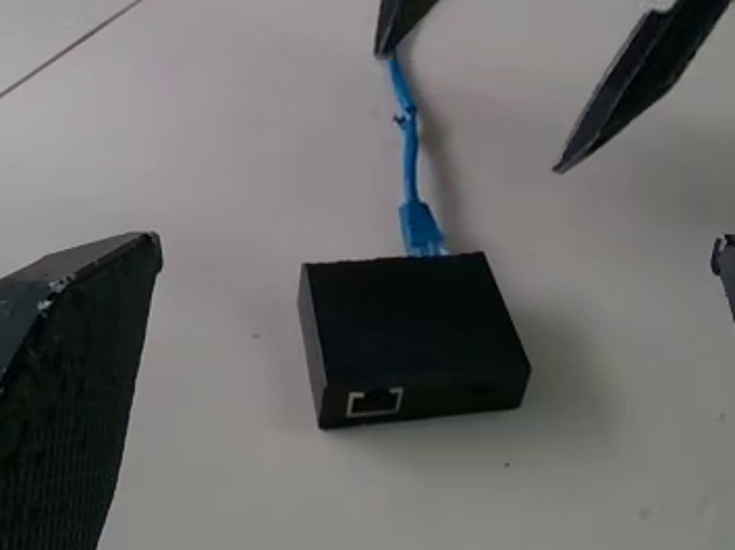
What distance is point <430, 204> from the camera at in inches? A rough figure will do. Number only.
11
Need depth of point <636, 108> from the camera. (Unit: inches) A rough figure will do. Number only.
9
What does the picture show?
A black box with a blue cable at its back sits on a pale surface, with dark gripper fingers around the edges of the view.
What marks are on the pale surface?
It has a few small dark specks and a thin dark line near the top left corner.
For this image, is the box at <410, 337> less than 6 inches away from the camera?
no
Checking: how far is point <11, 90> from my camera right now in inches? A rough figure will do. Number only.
13
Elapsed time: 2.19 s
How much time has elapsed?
2.19 s
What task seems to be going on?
A gripper seems to be plugging in or unplugging a network cable.
